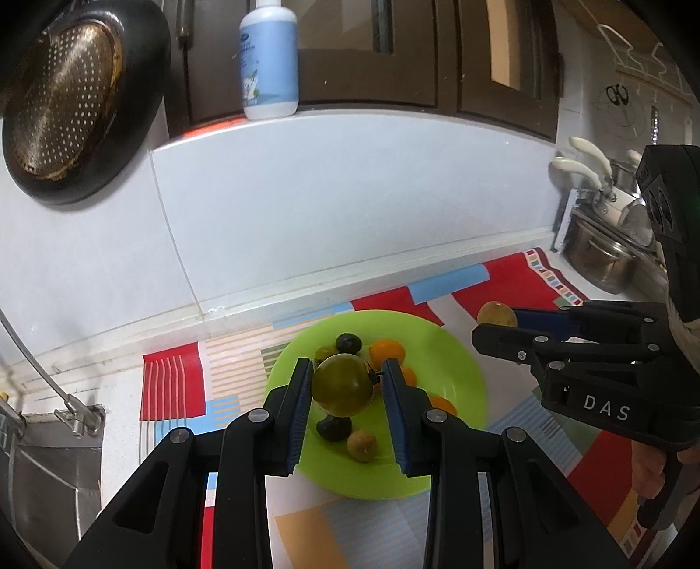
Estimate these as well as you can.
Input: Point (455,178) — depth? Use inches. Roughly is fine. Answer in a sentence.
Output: From where the picture was taken, point (455,178) is about 13 in away.
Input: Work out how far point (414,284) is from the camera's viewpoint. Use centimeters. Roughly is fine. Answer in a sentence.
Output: The depth of point (414,284) is 38 cm.
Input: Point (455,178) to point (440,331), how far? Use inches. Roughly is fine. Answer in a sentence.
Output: Going straight from point (455,178) to point (440,331) covers 8 in.
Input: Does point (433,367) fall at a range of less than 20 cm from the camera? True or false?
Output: false
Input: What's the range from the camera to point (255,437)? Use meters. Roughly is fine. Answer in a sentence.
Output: The z-distance from the camera to point (255,437) is 0.07 m.
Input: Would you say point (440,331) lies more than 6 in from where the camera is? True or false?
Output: true
